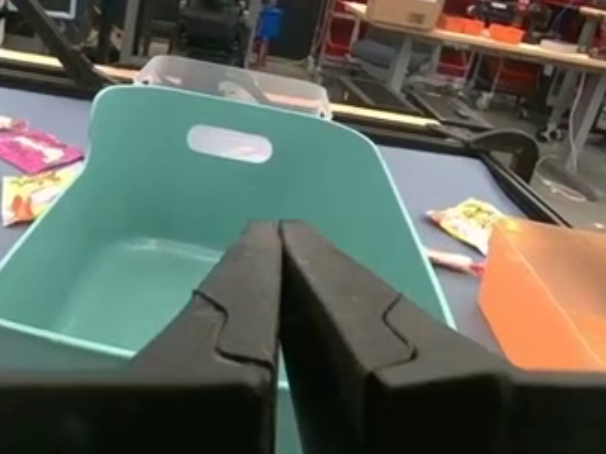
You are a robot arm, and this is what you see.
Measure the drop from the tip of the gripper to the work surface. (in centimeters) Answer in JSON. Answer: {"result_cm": 18.7}
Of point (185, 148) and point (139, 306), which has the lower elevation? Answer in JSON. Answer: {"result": "point (139, 306)"}
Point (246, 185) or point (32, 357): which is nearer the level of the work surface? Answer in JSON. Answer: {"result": "point (246, 185)"}
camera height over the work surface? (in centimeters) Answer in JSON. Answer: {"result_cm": 24.1}
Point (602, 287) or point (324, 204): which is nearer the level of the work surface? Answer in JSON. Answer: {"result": "point (602, 287)"}
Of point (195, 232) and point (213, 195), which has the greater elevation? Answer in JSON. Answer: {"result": "point (213, 195)"}
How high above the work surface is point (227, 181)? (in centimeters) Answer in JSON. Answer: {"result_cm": 6.1}
